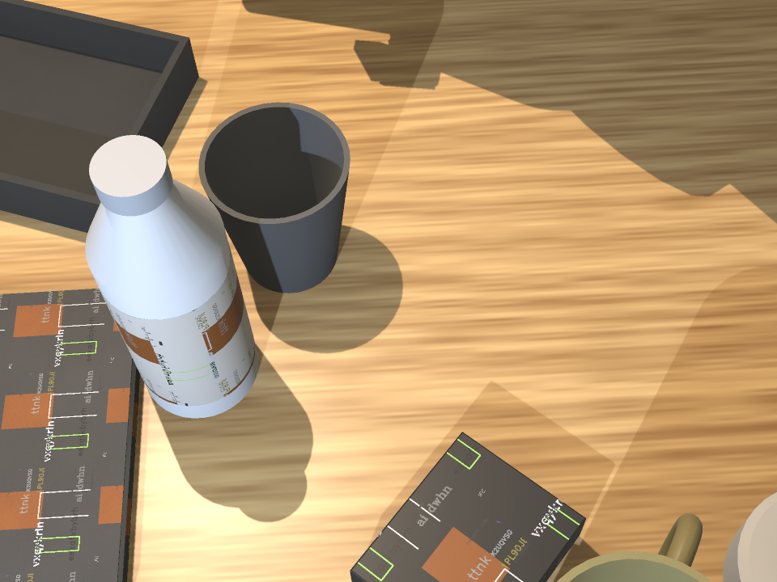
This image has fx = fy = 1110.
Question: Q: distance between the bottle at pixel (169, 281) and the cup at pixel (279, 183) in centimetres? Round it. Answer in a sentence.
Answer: It comes to 16cm.

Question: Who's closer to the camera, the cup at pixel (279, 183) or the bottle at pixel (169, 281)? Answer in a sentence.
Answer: I'd say the bottle.

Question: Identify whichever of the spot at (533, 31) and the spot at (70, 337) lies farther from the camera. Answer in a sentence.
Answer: The spot at (533, 31) is more distant.

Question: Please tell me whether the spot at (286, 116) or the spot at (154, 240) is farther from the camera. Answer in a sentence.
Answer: The spot at (286, 116) is further away.

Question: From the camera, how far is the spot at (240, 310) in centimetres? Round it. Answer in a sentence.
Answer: The spot at (240, 310) sits about 52cm away.

